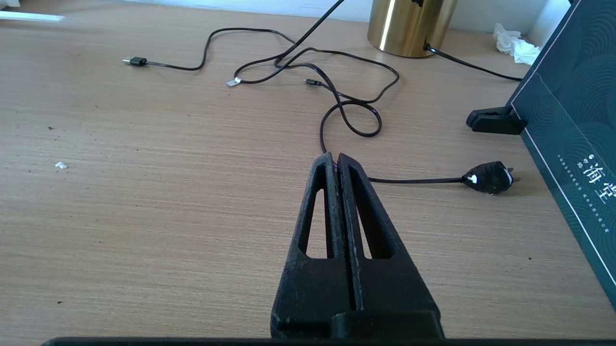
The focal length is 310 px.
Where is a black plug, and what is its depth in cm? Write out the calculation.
Position in the image: (488, 178)
Edges: (468, 186), (510, 171)
Apparent span = sqrt((510 - 468)^2 + (186 - 171)^2) = 45 px
Real span ≈ 4.5 cm
Distance = focal length * real span / apparent span = 310 * 4.5 / 45 = 31.0 cm
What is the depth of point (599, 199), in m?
0.28
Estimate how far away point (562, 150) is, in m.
0.33
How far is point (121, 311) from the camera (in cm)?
22.8
